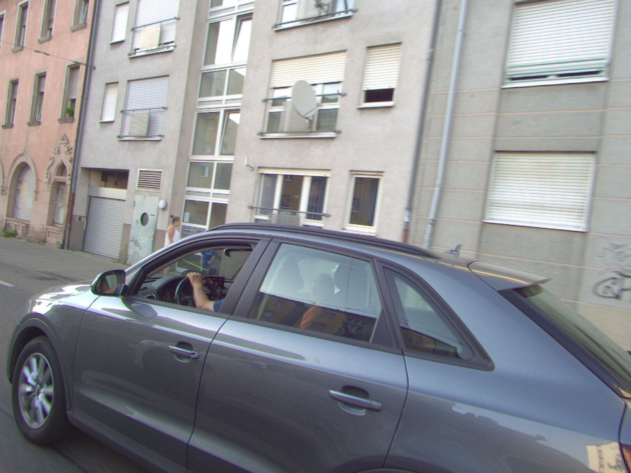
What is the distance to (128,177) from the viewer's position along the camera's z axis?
15923 millimetres

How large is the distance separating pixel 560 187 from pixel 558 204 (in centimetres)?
30

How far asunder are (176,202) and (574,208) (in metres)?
10.3

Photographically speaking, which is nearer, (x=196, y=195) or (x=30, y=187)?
(x=196, y=195)

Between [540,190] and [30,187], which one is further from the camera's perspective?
[30,187]

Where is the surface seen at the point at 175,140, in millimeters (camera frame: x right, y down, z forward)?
(-4256, -2800, 11899)

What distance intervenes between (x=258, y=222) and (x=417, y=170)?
4363mm

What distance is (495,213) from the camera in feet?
24.2

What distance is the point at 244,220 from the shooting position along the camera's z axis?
1032 cm

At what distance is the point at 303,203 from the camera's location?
374 inches

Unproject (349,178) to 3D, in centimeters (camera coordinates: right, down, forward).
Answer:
(77, -126, 885)

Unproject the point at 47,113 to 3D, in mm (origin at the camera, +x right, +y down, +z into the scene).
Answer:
(-11199, -4943, 16335)

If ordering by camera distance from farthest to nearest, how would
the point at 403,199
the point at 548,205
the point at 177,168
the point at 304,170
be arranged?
the point at 177,168 → the point at 304,170 → the point at 403,199 → the point at 548,205

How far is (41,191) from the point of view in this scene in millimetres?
16115

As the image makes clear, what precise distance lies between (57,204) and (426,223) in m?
15.1

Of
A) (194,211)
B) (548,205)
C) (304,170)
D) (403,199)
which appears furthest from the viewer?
(194,211)

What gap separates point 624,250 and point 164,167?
11.5 m

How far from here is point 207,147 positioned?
1295 cm

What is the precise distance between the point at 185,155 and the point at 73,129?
6.12 m

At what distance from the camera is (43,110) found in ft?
54.2

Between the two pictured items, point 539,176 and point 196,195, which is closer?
point 539,176

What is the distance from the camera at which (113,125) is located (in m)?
13.6

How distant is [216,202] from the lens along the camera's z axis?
454 inches
